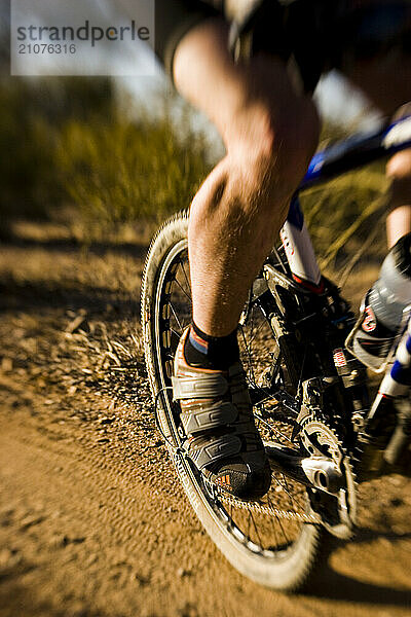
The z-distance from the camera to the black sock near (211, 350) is 93.3 cm.
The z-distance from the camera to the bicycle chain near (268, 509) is 112.8 cm.
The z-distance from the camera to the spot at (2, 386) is 147.7 cm.
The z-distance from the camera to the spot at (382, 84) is 87.8 cm.
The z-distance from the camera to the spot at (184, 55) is 80.3 cm.
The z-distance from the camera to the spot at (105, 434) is 130.6 cm.
